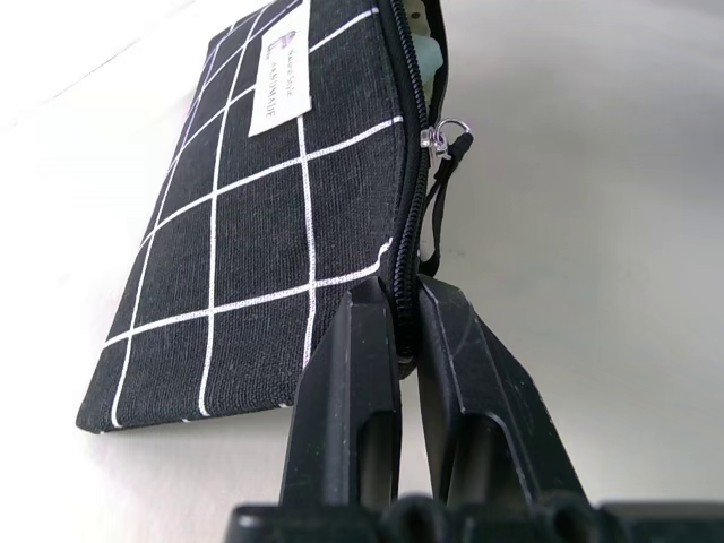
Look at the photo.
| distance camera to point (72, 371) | 0.152 meters. |
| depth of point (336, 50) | 0.140 meters. |
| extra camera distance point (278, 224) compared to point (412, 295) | 0.042 meters. |
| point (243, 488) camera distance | 0.138 meters. |
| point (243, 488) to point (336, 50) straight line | 0.140 meters. |
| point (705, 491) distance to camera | 0.143 meters. |
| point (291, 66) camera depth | 0.156 meters. |
